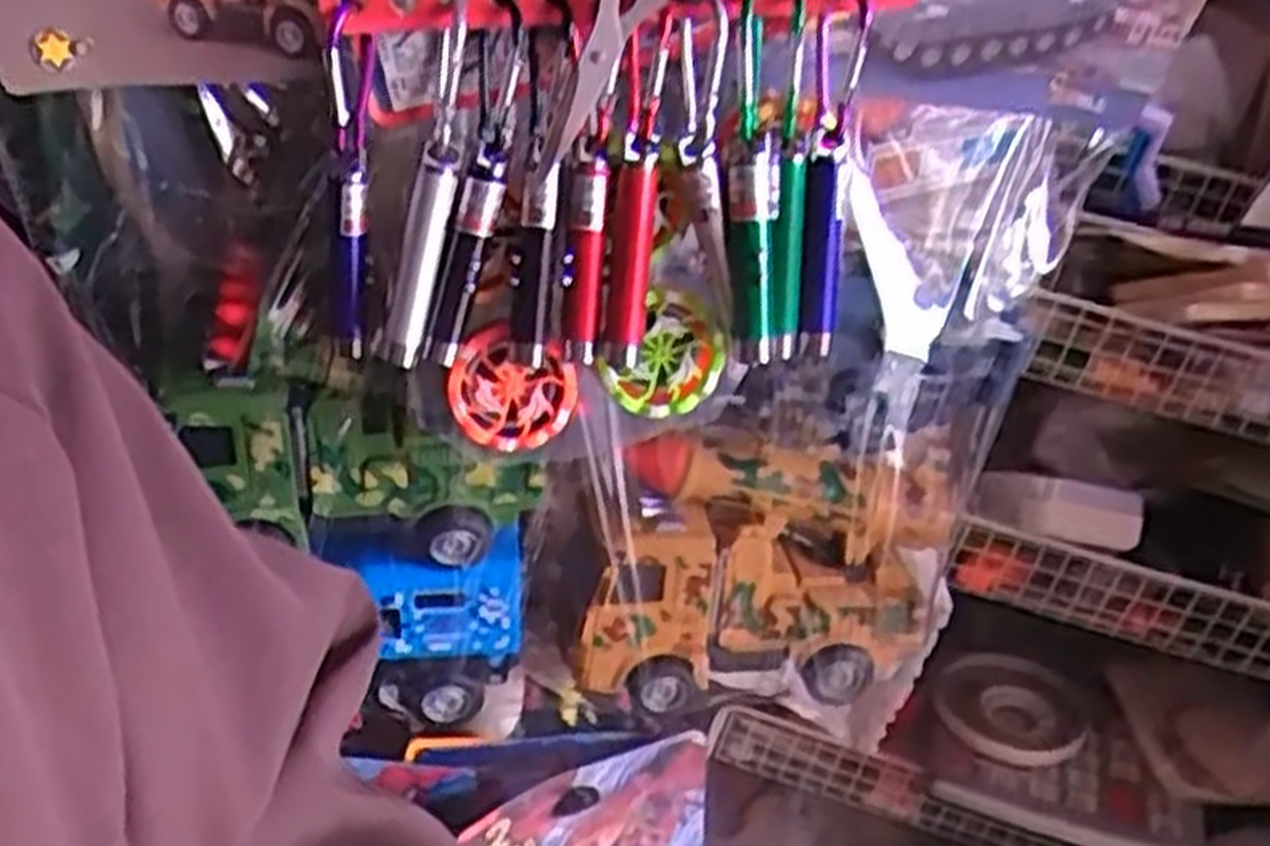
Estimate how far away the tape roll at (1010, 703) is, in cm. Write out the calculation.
Opposite edges: (933, 684), (1087, 735)
Actual size ≈ 9.1 cm
Size in pixels = √((1087 − 933)² + (735 − 684)²) = 162 px
Focal length ≈ 1210 px
Depth = focal length × actual size ÷ size in pixels = 1210 × 9.1 ÷ 162 = 68.0 cm
